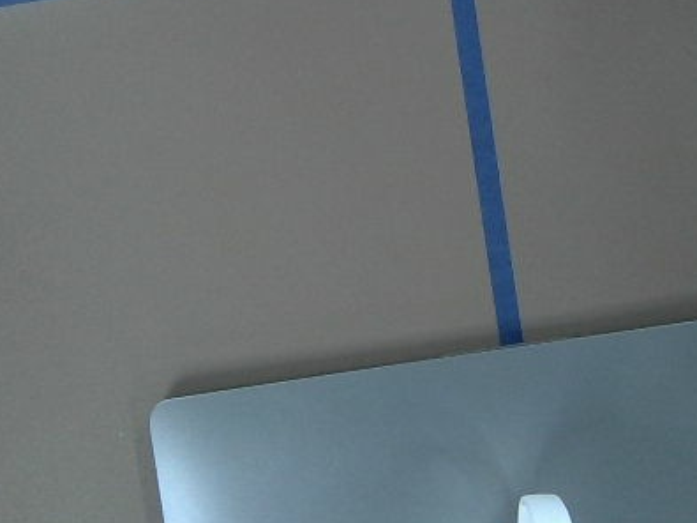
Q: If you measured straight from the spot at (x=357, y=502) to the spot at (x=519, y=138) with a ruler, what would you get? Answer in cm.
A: 16.9 centimeters or so.
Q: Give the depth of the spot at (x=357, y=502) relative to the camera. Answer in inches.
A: Looks like 13.9 inches.
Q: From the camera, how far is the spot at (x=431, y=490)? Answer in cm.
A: It's about 35.2 centimeters away.
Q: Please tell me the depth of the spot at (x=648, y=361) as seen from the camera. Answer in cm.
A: I'd estimate 34.6 centimeters.
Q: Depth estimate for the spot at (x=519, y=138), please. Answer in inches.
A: Maybe 13.7 inches.
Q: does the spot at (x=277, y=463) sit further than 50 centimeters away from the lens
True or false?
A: false
